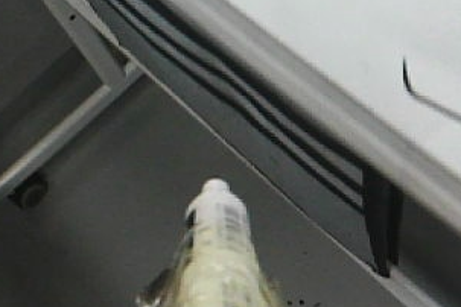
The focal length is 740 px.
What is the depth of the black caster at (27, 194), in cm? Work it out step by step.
True size ≈ 6.6 cm
Endpoints: (17, 205), (45, 177)
Size in pixels = √((45 − 17)² + (205 − 177)²) = 40 px
Distance = focal length × true size / size in pixels = 740 × 6.6 / 40 = 122.1 cm
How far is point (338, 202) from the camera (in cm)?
53.5
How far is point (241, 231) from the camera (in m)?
0.139
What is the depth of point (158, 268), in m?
1.176
